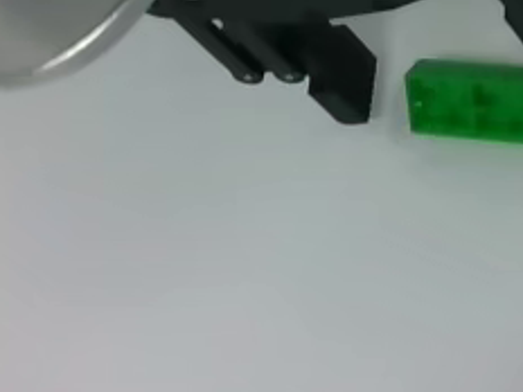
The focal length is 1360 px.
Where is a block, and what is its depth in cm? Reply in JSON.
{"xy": [479, 107], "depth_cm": 31.5}
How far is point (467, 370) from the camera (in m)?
0.29
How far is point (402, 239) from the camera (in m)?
0.31
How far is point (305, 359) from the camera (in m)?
0.31
